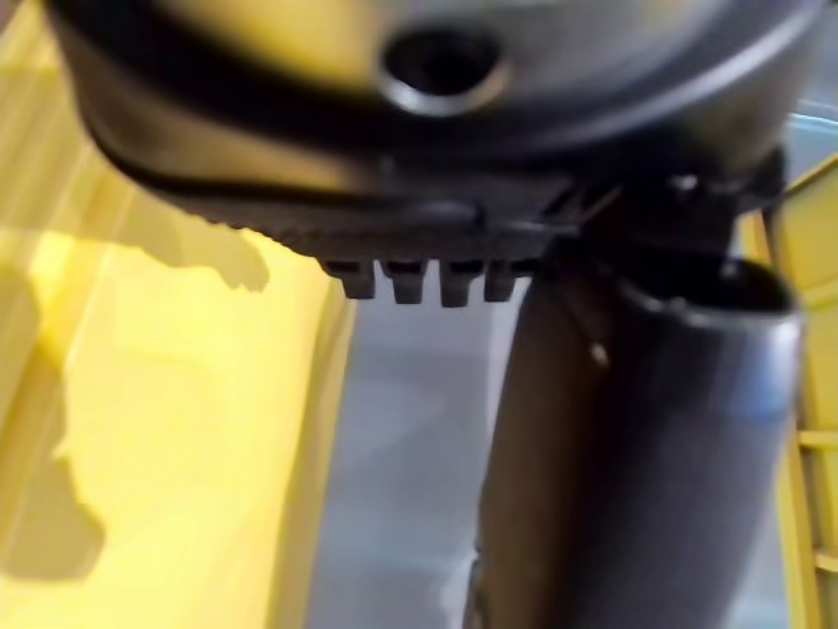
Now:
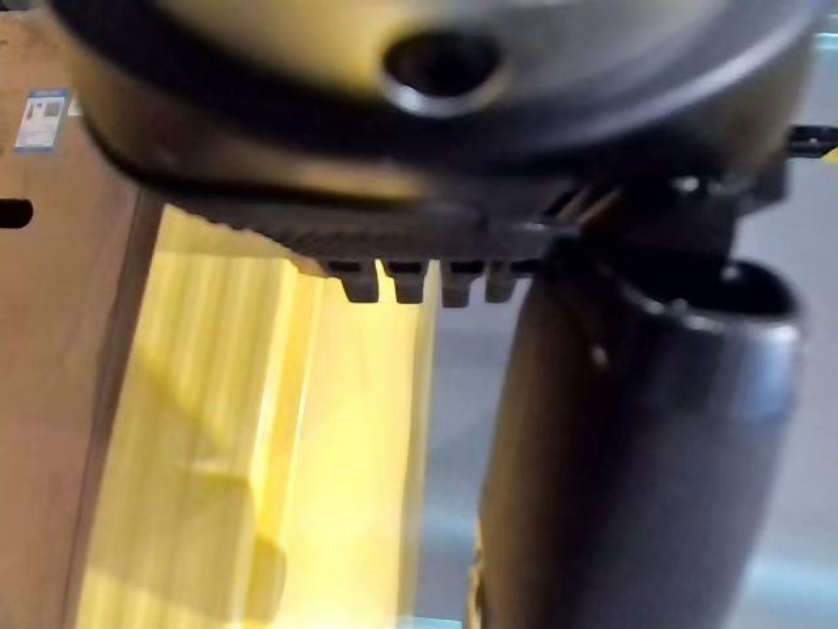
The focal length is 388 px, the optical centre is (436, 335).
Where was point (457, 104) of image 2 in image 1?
moved
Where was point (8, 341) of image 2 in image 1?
out of view
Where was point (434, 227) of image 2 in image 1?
on the gripper
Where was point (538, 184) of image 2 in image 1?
on the gripper
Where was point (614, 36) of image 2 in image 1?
moved
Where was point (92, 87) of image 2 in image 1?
on the gripper
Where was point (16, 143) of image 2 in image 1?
out of view
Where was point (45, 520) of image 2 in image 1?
out of view
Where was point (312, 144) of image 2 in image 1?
on the gripper
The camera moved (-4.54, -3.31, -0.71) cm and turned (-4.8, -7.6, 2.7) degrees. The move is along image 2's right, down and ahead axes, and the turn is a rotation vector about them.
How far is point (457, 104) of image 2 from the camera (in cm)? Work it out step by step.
Match in image 1: it moved, so can't triangulate
Depth by eye: about 4.2 cm
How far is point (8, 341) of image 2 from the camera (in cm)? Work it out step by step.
Match in image 1: out of view, so can't triangulate
Depth by eye: about 28.3 cm
